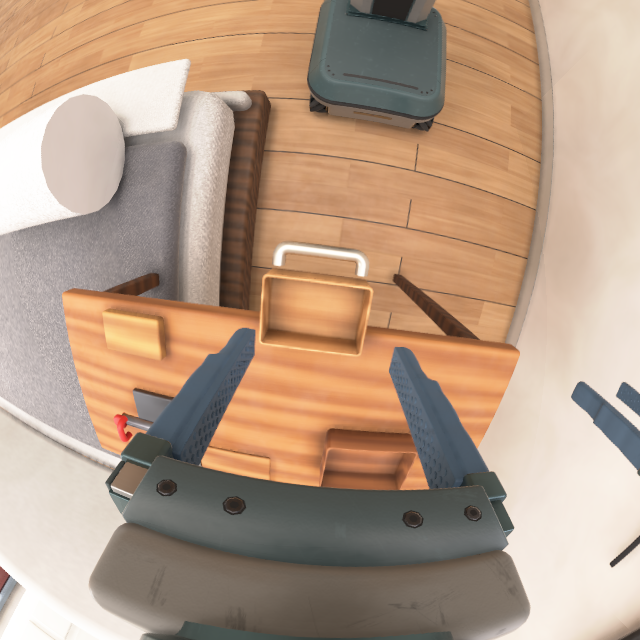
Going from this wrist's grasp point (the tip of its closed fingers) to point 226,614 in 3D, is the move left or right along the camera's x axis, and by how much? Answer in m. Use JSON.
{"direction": "left", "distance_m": 0.016}

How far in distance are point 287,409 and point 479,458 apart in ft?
1.307

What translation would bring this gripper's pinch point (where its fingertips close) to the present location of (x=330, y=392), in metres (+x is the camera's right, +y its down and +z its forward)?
(0.014, 0.094, 0.269)

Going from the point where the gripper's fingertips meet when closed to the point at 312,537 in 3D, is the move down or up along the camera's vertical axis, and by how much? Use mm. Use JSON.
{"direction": "down", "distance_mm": 23}

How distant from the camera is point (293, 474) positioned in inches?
19.87

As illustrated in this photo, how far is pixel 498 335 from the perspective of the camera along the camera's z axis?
1.228 meters

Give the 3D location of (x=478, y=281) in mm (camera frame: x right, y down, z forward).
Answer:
(705, -171, 1146)

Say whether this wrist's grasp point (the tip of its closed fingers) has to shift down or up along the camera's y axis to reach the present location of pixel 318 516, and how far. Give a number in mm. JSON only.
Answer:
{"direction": "down", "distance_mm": 21}

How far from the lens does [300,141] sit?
98.1 cm

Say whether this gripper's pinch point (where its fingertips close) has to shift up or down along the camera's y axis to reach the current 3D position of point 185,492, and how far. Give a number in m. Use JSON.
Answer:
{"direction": "down", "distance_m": 0.018}

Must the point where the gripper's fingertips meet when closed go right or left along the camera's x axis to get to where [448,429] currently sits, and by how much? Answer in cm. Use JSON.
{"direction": "right", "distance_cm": 4.5}

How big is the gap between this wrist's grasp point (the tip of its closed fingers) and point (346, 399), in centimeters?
29.6

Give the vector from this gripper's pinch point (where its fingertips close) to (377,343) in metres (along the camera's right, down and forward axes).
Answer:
(0.080, 0.016, 0.240)

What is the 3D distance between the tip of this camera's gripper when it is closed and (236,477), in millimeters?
115

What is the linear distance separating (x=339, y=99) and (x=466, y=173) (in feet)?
1.993

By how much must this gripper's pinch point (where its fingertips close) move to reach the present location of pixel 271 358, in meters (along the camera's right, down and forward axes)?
(-0.074, 0.039, 0.252)

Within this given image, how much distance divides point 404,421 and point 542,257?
3.591ft

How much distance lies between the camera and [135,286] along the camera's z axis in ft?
1.904

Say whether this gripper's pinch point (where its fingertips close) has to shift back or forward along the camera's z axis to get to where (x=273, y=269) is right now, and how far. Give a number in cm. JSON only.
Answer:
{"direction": "forward", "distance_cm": 19.3}

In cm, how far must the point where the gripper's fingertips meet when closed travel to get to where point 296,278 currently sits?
17.7
